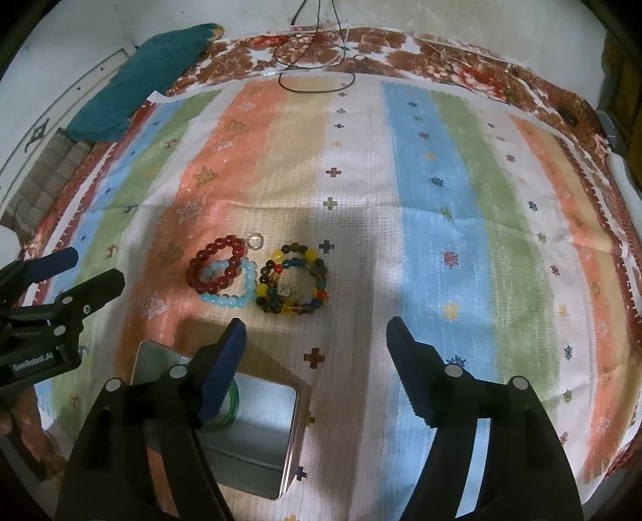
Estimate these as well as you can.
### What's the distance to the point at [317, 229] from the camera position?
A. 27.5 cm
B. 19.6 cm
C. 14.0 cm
A. 27.5 cm

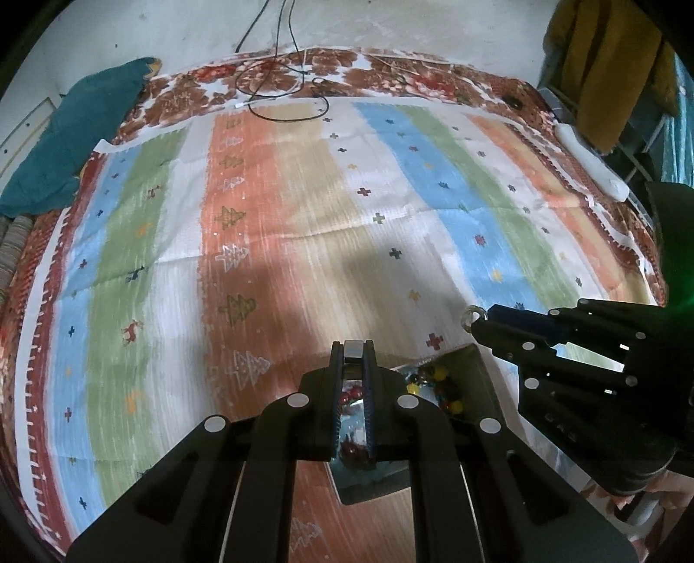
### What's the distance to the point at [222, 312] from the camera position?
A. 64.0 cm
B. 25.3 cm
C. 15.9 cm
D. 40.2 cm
B. 25.3 cm

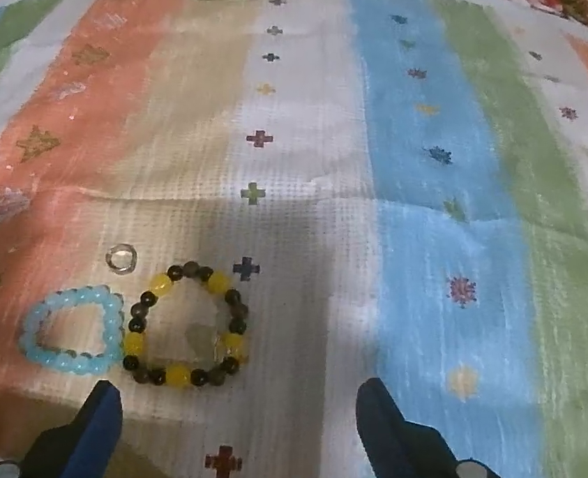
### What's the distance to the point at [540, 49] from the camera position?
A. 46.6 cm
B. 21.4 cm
A. 46.6 cm

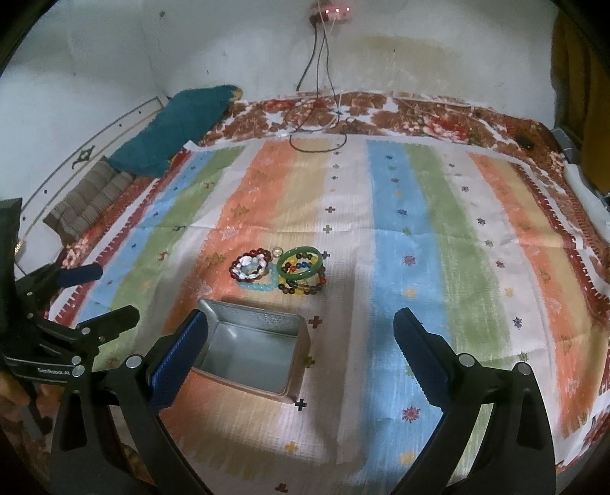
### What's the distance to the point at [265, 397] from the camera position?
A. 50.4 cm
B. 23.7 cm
B. 23.7 cm

